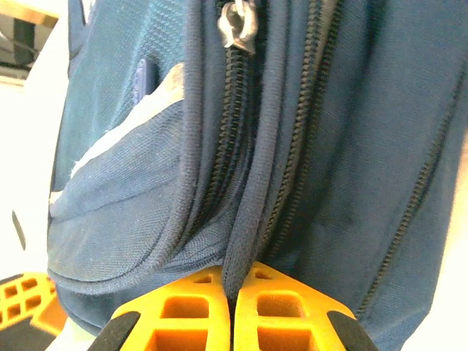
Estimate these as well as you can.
Input: Distance from the end of the fingers to the metal slider seen at (238,25), please. A rough figure will do.
Output: 74mm, roughly.
Input: For the fingers to point straight at the raised fabric ridge seen at (252,213), how much horizontal and vertical travel is needed? A rough figure will do.
Output: I'd say 5mm right and 30mm up.
Input: Say the depth of the raised fabric ridge seen at (252,213). A rough figure will do.
Output: Close to 74mm.
